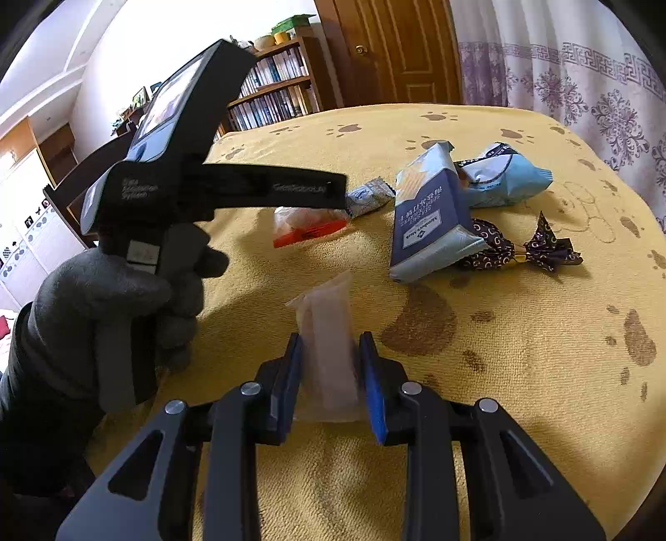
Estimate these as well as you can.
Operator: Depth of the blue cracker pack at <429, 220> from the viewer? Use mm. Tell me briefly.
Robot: I'd estimate 139 millimetres.
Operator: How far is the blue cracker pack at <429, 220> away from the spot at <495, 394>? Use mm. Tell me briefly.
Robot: It comes to 101 millimetres.
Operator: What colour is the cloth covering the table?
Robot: The cloth covering the table is yellow with brown markings.
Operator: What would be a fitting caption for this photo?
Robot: A gripper reaches for a clear-wrapped item on a table scattered with wrapped snacks, while a gloved hand holds another gripper device.
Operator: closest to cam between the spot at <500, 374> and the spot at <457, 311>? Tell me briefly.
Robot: The spot at <500, 374> sits closer.
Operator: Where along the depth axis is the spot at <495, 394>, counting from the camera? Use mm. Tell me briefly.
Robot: Depth: 93 millimetres.
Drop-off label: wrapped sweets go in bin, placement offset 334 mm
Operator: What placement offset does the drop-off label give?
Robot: The label gives a placement offset of 334 mm.
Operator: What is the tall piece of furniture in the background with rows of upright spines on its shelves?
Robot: It is a bookcase filled with books.
